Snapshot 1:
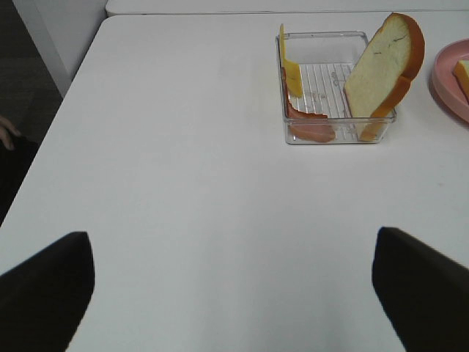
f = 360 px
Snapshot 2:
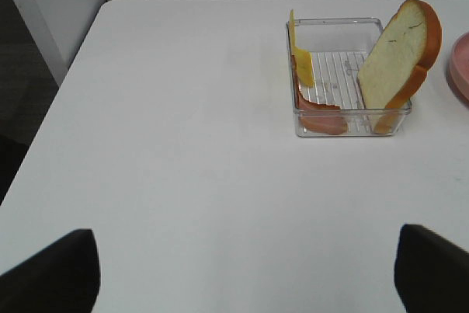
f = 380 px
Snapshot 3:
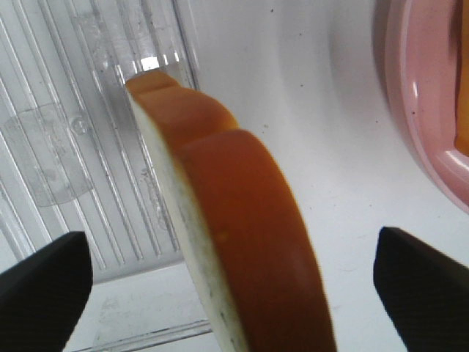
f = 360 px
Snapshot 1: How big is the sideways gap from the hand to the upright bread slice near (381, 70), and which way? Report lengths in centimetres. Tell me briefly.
18.3 cm right, more or less.
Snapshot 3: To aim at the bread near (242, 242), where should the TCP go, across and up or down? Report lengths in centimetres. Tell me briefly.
Move 0.1 cm right and 3.5 cm up.
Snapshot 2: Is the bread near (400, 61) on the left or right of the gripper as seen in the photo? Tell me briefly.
I'm going with right.
